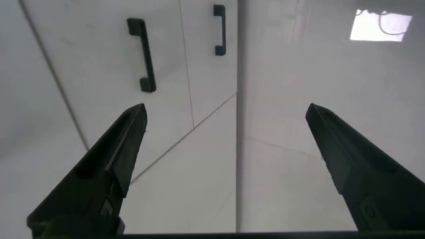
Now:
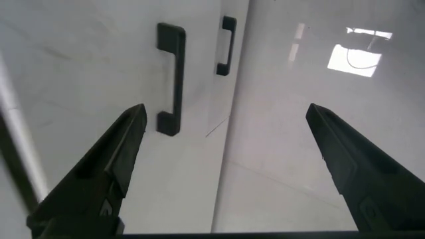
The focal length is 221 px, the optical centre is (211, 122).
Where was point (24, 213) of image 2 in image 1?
[70, 154]
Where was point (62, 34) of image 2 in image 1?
[75, 32]
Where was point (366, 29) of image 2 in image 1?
out of view
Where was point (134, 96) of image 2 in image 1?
[131, 72]
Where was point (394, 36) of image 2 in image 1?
out of view
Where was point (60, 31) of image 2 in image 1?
[73, 30]
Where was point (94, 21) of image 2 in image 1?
[94, 21]
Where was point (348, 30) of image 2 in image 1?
out of view
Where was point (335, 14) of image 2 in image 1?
out of view
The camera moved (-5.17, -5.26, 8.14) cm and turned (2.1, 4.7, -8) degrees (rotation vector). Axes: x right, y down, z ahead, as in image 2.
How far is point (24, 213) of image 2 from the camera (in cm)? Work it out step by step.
Match in image 1: (70, 154)
Lens distortion: small
With the camera's turn undone = (70, 154) rotated by (-2.1, -4.7, 8) degrees = (38, 142)
Parallax in y = 142 - 213 = -71 px
Pixels from centre = 142 - 122 = 20 px
Depth = (focal length × move down - pixels from centre × move ahead) / parallax = (221 × (-5.26) - 20 × 8.14) / (-71) = (-1162.46 - 162.8) / (-71) = -1325.26 / (-71) = 18.7 cm
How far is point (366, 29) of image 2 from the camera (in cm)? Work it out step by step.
Match in image 1: out of view, so can't triangulate
Depth by eye ≈ 46.7 cm
